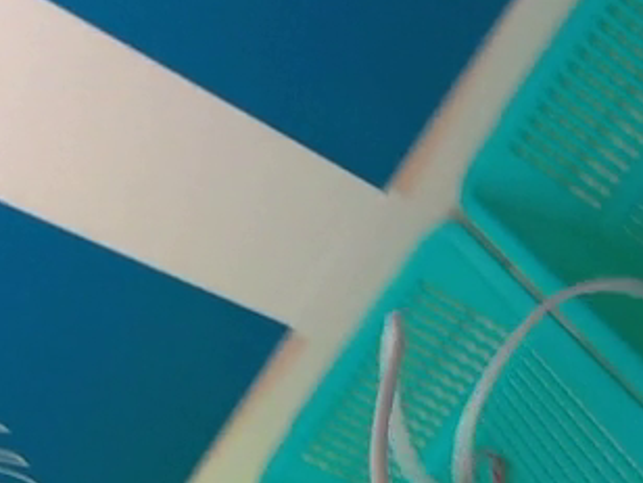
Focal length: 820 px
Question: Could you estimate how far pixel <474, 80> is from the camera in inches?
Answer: Looks like 22.6 inches.

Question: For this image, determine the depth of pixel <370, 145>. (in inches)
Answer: Roughly 22.6 inches.

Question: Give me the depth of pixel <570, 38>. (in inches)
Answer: Approximately 20.8 inches.

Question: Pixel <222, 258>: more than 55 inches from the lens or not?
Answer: No

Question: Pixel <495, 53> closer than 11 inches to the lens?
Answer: No

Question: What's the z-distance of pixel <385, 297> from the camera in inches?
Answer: About 22.6 inches from the camera.

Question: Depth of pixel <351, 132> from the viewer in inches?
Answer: 22.3 inches from the camera.

